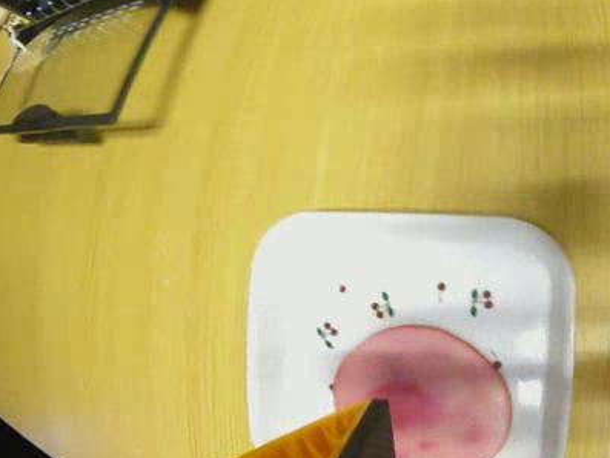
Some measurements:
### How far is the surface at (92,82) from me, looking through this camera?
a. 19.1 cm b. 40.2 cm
b.

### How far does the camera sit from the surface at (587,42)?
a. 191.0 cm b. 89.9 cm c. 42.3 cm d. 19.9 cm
d.

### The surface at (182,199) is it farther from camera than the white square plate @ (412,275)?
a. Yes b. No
a.

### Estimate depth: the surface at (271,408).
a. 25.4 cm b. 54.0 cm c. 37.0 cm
a.

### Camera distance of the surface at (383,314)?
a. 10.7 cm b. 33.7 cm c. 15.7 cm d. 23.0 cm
d.

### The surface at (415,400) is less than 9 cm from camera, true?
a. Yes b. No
b.

